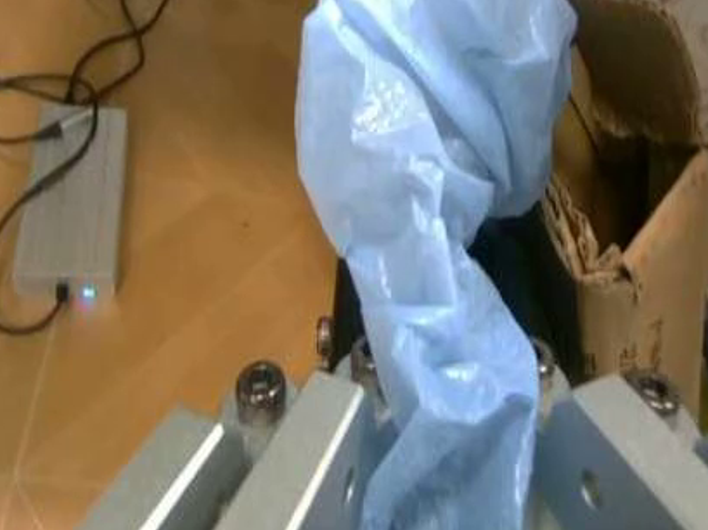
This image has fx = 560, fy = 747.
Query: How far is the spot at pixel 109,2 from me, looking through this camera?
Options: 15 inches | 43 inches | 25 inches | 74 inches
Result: 43 inches
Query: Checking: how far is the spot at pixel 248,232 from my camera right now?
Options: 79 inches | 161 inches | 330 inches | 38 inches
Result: 38 inches
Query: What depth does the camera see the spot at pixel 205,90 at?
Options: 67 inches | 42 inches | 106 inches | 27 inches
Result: 42 inches
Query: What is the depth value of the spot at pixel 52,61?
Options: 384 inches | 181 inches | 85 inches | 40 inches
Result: 40 inches
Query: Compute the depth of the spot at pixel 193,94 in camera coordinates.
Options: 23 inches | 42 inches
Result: 42 inches
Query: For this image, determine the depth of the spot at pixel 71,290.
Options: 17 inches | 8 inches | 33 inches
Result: 33 inches
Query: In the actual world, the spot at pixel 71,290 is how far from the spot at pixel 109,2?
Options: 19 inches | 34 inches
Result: 19 inches
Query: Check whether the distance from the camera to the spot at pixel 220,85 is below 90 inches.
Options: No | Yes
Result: Yes
